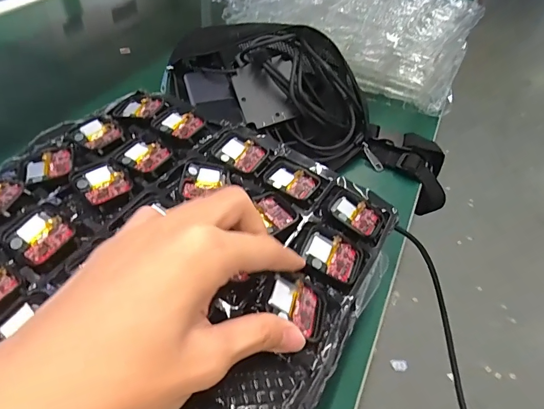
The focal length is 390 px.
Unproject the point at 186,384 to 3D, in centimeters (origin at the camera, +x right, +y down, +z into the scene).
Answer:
(-3.6, 7.4, 16.3)

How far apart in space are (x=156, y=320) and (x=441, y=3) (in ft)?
2.509

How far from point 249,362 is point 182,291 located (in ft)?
0.288

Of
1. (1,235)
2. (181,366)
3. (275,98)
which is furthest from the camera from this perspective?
(275,98)

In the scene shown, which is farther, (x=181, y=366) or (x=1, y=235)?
(x=1, y=235)

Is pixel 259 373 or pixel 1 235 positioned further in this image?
pixel 1 235

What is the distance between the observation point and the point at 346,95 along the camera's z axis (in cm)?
45.7

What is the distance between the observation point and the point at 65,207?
0.944 feet

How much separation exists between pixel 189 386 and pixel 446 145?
2774mm

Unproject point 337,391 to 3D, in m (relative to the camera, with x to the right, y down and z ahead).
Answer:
(0.050, 0.142, 0.299)

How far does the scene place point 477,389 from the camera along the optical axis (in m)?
1.077

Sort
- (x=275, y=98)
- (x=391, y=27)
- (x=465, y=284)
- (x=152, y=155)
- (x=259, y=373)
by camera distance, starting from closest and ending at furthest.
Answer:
1. (x=259, y=373)
2. (x=152, y=155)
3. (x=275, y=98)
4. (x=391, y=27)
5. (x=465, y=284)

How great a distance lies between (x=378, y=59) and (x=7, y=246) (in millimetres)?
513

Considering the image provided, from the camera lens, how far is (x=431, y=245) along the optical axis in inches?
54.06

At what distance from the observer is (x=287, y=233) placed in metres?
0.293

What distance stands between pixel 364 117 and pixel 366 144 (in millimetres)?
34

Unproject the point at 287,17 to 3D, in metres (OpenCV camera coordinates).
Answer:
(0.024, -0.291, 0.611)

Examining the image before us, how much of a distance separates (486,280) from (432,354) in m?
0.369

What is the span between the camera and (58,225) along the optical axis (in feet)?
0.893

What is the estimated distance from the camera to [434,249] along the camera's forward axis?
4.553 feet

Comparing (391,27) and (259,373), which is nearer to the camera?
(259,373)

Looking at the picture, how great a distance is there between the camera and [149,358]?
15.0 centimetres

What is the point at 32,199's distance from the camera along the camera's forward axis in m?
0.292
